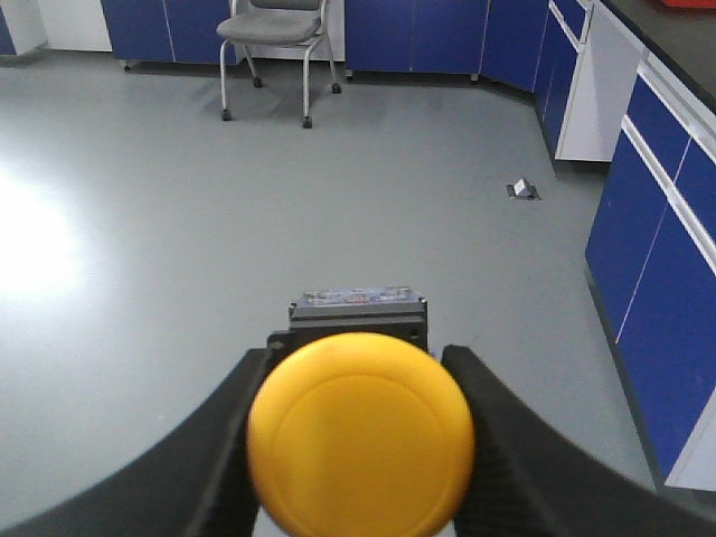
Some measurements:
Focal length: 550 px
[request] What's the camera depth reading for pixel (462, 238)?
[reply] Approximately 6.5 feet
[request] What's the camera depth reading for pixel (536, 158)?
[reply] Approximately 8.3 feet
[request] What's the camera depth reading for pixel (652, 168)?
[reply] Approximately 4.3 feet
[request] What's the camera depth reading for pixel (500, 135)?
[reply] Approximately 8.8 feet
